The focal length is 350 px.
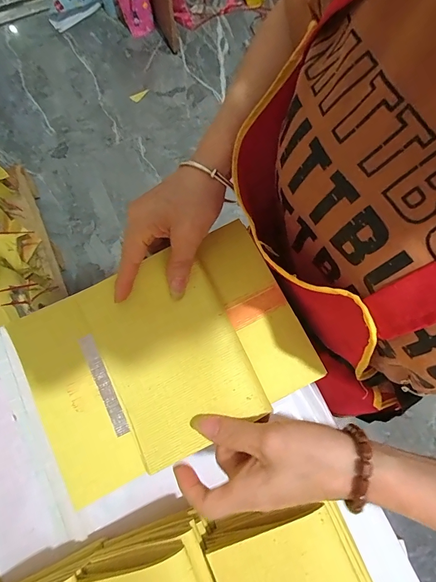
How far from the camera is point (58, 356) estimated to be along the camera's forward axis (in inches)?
11.40

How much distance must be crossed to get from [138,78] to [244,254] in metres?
1.659

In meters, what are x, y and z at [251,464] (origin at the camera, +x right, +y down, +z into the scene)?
(0.022, 0.116, 0.233)

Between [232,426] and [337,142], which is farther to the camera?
[232,426]

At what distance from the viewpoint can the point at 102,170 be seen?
146.7cm

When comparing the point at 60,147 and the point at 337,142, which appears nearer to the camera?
the point at 337,142

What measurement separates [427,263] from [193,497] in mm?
207

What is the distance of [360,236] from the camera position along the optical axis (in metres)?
0.181

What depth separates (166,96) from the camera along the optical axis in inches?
62.52

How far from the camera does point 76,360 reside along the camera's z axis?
0.292m

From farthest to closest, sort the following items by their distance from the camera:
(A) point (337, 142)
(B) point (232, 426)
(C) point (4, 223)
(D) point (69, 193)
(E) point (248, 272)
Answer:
1. (D) point (69, 193)
2. (C) point (4, 223)
3. (E) point (248, 272)
4. (B) point (232, 426)
5. (A) point (337, 142)

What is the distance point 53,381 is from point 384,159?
27.9 centimetres

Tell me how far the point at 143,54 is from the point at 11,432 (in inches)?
71.16

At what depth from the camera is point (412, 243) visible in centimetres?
16.7

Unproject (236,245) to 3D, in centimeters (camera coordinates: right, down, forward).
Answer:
(1.7, -4.2, 32.1)

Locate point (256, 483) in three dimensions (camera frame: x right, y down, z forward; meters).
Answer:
(0.025, 0.122, 0.221)

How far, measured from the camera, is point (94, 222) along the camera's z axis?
143.8 centimetres

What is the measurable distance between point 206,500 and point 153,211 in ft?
0.687

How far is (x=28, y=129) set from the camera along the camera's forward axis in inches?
60.29

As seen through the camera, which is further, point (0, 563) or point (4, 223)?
point (4, 223)

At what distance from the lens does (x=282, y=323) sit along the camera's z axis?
304mm

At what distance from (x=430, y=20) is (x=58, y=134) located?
5.502 feet

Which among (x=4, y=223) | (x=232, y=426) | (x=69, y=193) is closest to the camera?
(x=232, y=426)
